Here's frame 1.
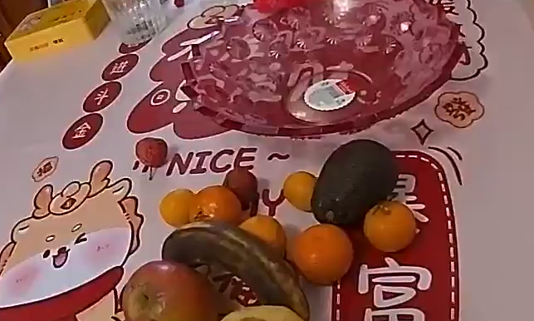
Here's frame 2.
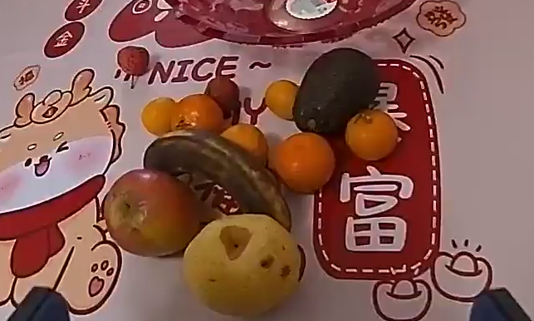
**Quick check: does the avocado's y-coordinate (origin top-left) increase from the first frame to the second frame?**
no

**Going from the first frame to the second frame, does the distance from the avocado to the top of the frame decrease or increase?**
decrease

